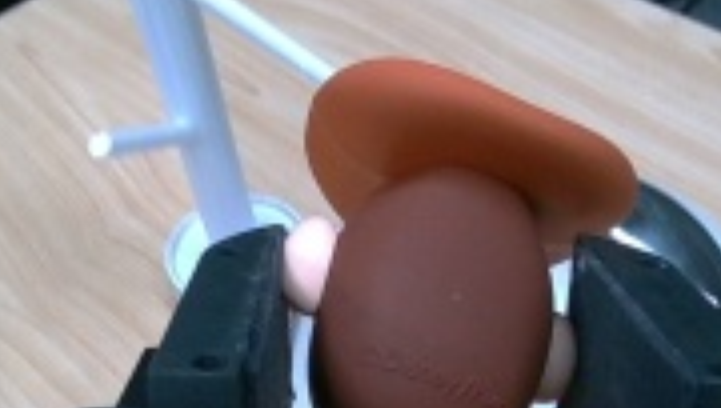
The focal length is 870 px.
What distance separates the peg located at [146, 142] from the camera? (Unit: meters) It's roughly 0.272 m from the lens.
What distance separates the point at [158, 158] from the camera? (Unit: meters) It's roughly 0.415 m from the lens.
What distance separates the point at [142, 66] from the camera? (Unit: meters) It's roughly 0.467 m from the lens.
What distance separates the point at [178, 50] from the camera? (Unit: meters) It's roughly 0.273 m from the lens.
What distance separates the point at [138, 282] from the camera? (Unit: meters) It's roughly 0.362 m from the lens.
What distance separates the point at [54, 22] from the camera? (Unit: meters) It's roughly 0.507 m from the lens.
